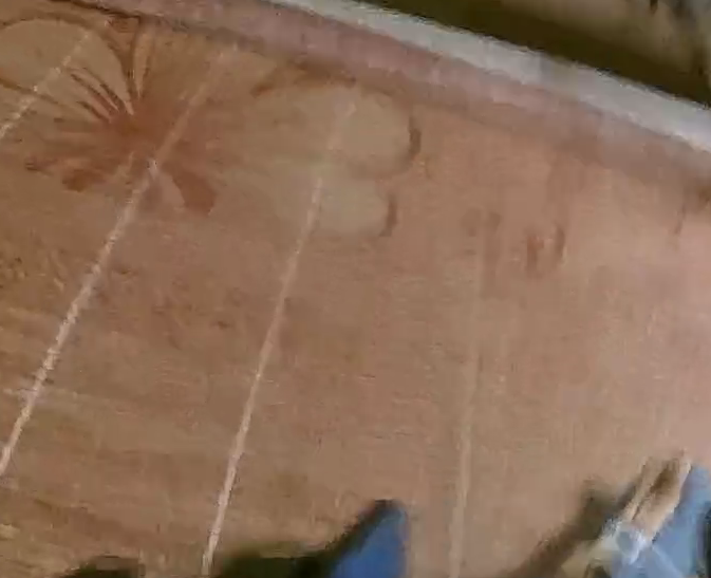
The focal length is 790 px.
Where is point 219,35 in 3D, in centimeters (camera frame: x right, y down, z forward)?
(-6.5, -11.3, 33.7)

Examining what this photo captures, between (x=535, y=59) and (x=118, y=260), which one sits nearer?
(x=118, y=260)

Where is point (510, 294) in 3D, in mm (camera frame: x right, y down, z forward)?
(53, 2, 264)

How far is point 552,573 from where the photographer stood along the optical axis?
190 mm

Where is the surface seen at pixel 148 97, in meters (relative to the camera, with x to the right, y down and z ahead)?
(-0.085, -0.074, 0.297)

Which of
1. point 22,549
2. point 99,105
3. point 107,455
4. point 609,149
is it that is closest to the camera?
point 22,549

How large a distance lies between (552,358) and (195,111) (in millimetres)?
165

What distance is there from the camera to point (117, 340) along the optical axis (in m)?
0.218

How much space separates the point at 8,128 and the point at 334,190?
0.128 meters

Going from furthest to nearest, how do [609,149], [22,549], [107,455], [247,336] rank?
[609,149], [247,336], [107,455], [22,549]

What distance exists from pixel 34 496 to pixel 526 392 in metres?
0.147

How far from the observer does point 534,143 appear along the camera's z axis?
0.332m

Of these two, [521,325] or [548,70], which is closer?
[521,325]

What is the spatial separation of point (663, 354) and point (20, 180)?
23.4cm

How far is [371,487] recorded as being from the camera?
202 millimetres

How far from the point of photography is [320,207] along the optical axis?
0.274 metres

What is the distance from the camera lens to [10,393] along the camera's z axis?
7.82 inches

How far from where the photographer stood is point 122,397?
0.206 metres

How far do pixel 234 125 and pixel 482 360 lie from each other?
0.440 feet

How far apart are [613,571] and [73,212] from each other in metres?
0.197

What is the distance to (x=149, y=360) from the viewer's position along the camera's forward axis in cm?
21.6

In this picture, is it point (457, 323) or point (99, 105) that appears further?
point (99, 105)

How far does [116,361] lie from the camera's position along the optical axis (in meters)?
0.213
